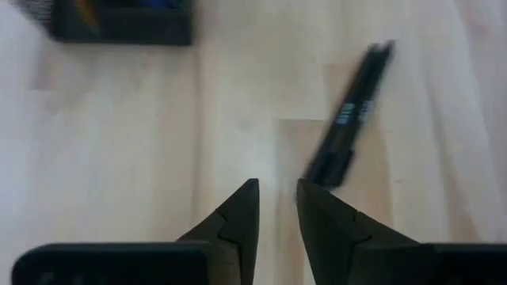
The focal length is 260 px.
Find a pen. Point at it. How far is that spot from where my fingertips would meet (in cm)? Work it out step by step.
Where the fingertips would meet: pixel (279, 190), depth ≈ 11.0 cm
Pen: pixel (348, 119), depth ≈ 19.3 cm
Ahead = object depth − fingertip depth = 19.3 − 11.0 = 8.3 cm
Right of the fingertips ≈ 6.0 cm
Down from the fingertips ≈ -3.9 cm
Total distance = √(ahead² + right² + down²) = √(8.3² + 6.0² + (-3.9)²) = 11.0 cm
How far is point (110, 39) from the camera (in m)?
0.190
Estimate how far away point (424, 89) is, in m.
0.213
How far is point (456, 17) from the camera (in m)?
0.233
